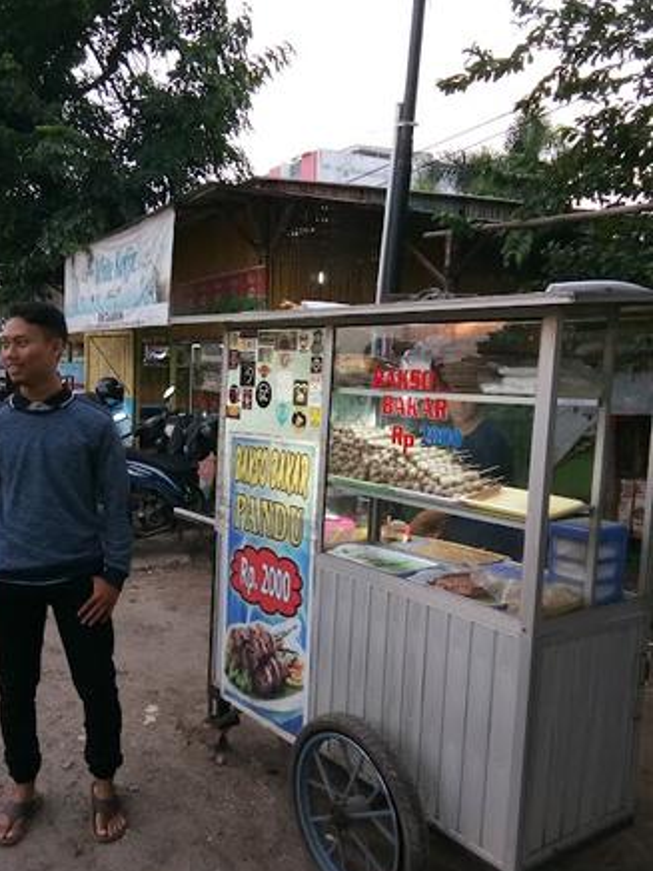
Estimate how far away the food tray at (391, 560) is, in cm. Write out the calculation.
Edges: (338, 545), (427, 572)
Actual span ≈ 31.8 cm
Apparent span = √((427 - 338)² + (572 - 545)²) = 93 px
Focal length ≈ 810 px
Depth = focal length × actual span / apparent span = 810 × 31.8 / 93 = 277.0 cm
